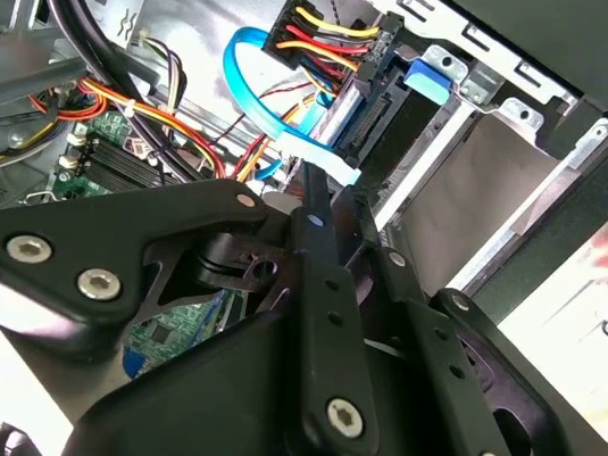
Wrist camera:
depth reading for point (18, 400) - 7.0cm
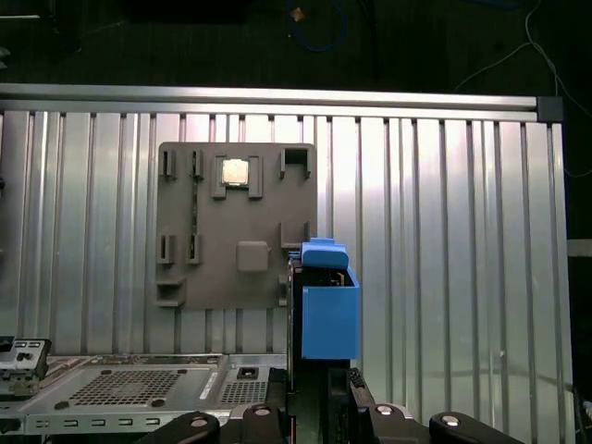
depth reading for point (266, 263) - 34.1cm
